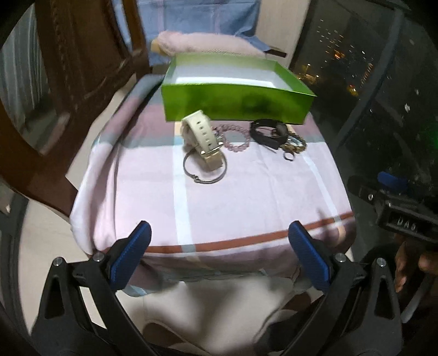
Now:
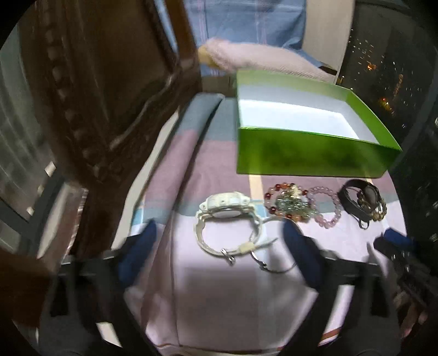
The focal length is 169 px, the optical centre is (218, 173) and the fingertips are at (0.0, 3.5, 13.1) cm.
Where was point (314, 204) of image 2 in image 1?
[225, 136]
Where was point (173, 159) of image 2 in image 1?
[121, 112]
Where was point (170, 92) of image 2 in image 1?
[123, 72]
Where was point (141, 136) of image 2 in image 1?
[102, 95]
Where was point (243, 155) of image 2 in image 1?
[167, 106]
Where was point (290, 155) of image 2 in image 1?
[209, 104]
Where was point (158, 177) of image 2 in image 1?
[110, 122]
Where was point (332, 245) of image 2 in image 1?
[241, 163]
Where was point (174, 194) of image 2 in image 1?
[119, 130]
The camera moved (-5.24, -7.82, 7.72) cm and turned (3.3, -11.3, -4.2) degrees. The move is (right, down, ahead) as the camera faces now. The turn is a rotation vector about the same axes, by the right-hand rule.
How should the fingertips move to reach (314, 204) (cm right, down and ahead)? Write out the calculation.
Match in image 1: (225, 136)
Lens distortion: too large to triangulate
Depth by eye ≈ 17.9 cm
Right of the camera ≈ 11.7 cm
Down from the camera ≈ 3.8 cm
From the fingertips = (right, down, depth) − fingertips = (11.7, 3.8, 17.9) − (0.0, 3.5, 13.1) = (11.7, 0.3, 4.8) cm
Between the fingers? no
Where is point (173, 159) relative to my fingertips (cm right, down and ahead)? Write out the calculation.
Match in image 1: (121, 112)
Lens distortion: too large to triangulate
Depth by eye ≈ 18.2 cm
Right of the camera ≈ -5.0 cm
Down from the camera ≈ -1.6 cm
From the fingertips = (right, down, depth) − fingertips = (-5.0, -1.6, 18.2) − (0.0, 3.5, 13.1) = (-5.0, -5.1, 5.1) cm
Between the fingers? no
